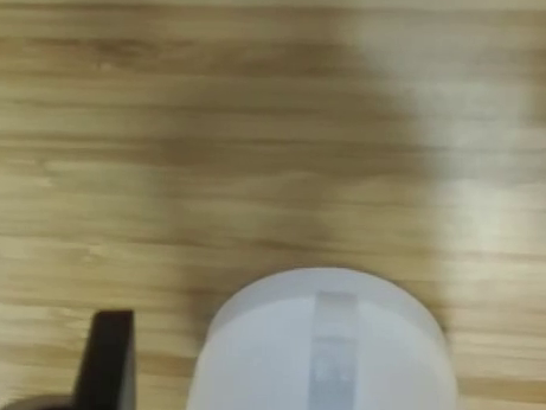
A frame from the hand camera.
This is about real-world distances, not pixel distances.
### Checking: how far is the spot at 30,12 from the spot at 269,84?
5.5 cm.

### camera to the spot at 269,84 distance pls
19.7 cm.

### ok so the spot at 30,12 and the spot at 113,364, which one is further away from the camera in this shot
The spot at 30,12.

